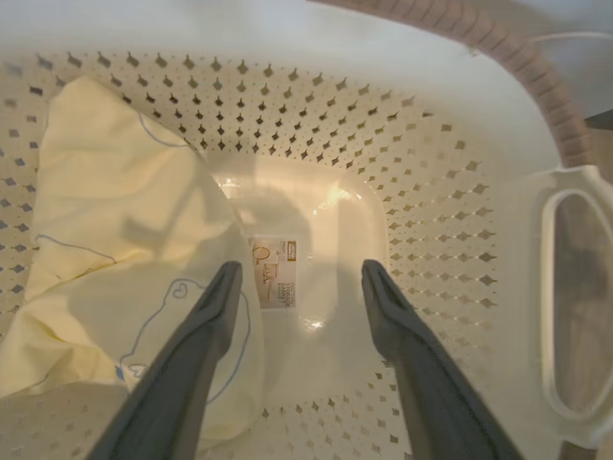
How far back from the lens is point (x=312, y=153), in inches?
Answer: 8.1 in
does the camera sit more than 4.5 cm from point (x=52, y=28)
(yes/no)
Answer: yes
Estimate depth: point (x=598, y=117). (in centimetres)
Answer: 23.3 cm
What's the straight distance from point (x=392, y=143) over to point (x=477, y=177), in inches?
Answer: 1.8 in
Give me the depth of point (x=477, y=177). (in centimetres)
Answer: 14.3 cm
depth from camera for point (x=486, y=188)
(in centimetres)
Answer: 14.6 cm
